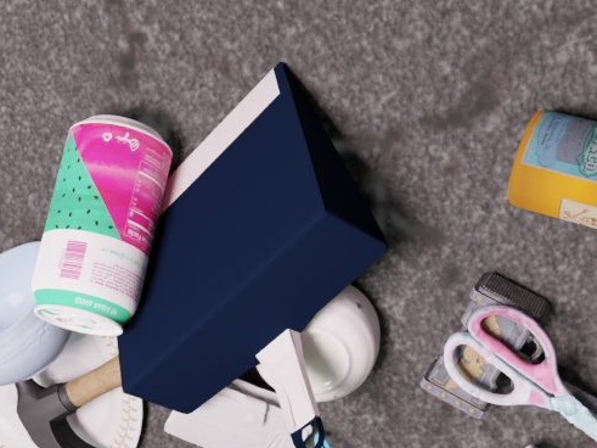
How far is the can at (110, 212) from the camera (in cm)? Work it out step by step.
Edge pixels: (127, 118), (75, 331)
True size ≈ 17.9 cm
Size in pixels = √((127 − 75)² + (331 − 118)²) = 219 px
Focal length ≈ 1120 px
Distance = focal length × true size / size in pixels = 1120 × 17.9 / 219 = 91.5 cm
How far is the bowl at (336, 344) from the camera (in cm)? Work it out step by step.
Edge pixels: (345, 288), (345, 396)
True size ≈ 8.7 cm
Size in pixels = 396 − 288 = 108 px
Distance = focal length × true size / size in pixels = 1120 × 8.7 / 108 = 90.2 cm
